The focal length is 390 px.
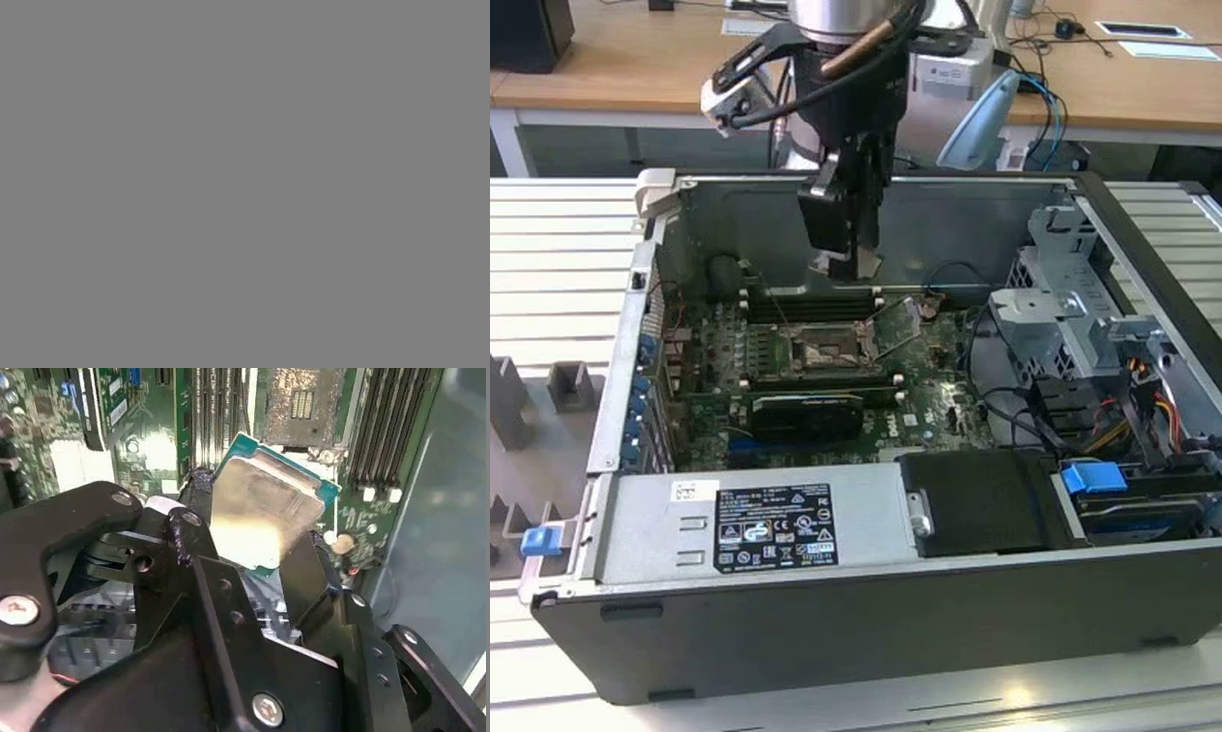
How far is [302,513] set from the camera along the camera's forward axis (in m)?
0.146

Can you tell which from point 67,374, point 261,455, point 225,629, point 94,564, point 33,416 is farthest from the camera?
point 33,416

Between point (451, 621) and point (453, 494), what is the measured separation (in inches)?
3.12

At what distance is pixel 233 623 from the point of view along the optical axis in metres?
0.076

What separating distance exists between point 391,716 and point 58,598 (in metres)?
0.077

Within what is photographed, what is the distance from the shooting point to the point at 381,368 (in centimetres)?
25.0

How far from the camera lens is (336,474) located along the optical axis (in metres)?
0.286

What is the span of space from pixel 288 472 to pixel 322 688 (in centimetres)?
8.2

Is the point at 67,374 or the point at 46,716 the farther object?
the point at 67,374

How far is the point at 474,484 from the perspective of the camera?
22.5 centimetres

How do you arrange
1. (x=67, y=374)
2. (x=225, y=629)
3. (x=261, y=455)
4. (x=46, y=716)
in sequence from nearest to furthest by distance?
(x=46, y=716)
(x=225, y=629)
(x=261, y=455)
(x=67, y=374)

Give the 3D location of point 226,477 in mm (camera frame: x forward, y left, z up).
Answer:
(136, 6, 26)

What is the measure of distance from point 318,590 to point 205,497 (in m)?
0.049

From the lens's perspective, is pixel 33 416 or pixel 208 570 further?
pixel 33 416

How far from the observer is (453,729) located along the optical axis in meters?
0.091

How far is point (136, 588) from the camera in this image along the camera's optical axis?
107 millimetres

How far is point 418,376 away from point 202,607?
0.830ft

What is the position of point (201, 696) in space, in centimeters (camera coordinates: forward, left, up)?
(6.6, 0.7, -2.5)

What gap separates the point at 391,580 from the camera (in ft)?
1.080

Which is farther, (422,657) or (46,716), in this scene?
(422,657)

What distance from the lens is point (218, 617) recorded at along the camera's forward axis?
0.245ft

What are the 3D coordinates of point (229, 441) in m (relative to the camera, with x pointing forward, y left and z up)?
(0.279, 0.010, 0.079)
